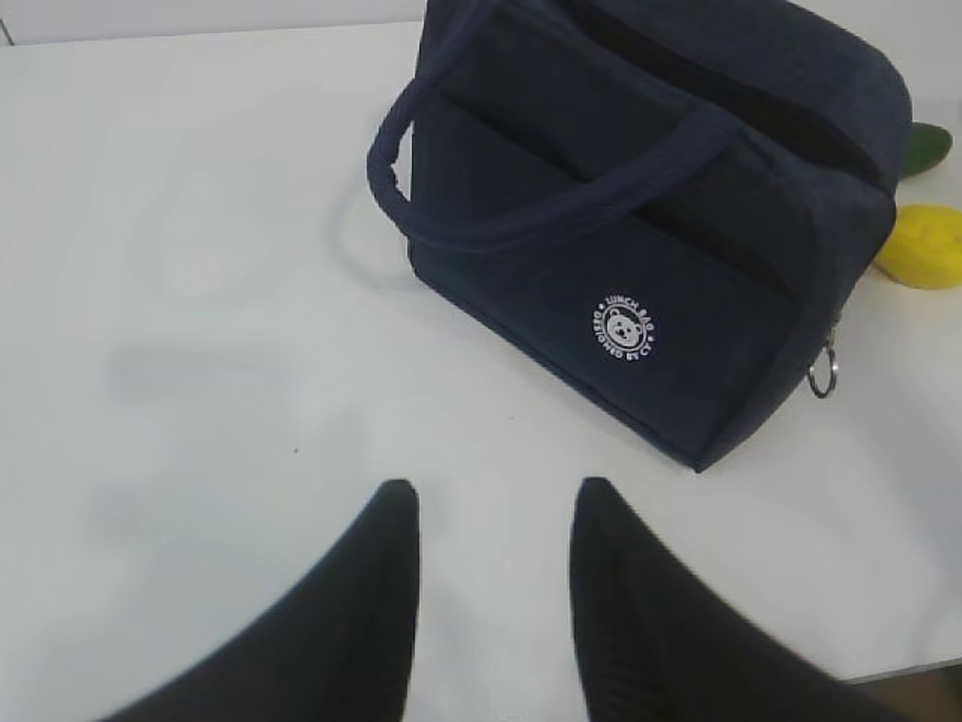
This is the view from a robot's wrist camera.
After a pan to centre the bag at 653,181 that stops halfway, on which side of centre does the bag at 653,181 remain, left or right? right
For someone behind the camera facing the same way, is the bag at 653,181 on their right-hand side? yes
